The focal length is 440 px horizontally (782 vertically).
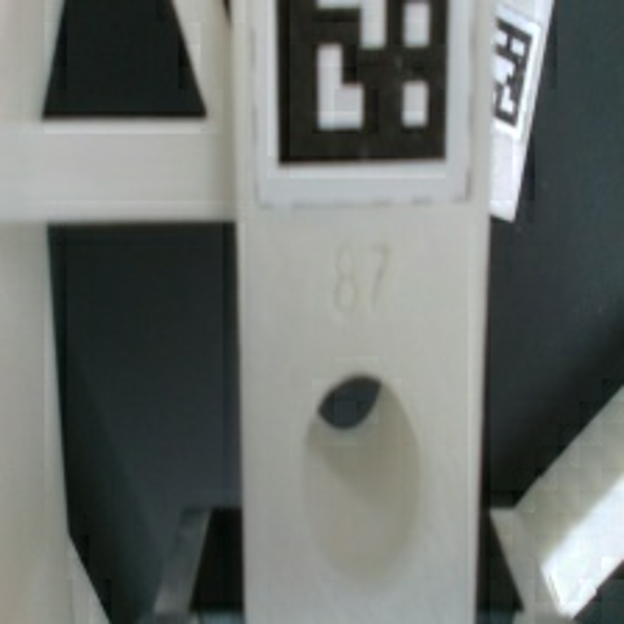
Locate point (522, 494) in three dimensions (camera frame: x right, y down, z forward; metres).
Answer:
(0.102, 0.052, 0.220)

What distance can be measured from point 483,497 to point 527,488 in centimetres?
2.2

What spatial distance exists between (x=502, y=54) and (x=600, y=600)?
168 millimetres

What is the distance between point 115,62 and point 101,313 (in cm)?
6.3

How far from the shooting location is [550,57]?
197mm

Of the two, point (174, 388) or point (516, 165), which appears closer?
point (516, 165)

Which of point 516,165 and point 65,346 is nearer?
point 516,165

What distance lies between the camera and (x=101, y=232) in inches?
7.85

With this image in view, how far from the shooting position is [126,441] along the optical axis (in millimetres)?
210

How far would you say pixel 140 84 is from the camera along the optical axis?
0.192m

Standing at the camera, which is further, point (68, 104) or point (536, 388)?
point (536, 388)

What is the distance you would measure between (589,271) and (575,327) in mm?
16

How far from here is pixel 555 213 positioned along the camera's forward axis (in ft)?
0.675

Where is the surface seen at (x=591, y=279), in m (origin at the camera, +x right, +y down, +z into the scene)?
(0.131, -0.007, 0.210)

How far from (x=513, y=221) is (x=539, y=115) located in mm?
28

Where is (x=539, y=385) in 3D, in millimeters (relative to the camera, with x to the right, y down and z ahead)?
(108, 21, 214)

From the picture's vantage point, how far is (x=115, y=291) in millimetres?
202

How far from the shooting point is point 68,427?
208 millimetres

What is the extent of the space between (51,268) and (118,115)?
0.051m

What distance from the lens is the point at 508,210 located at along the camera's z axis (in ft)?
0.597

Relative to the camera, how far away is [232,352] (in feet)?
0.679
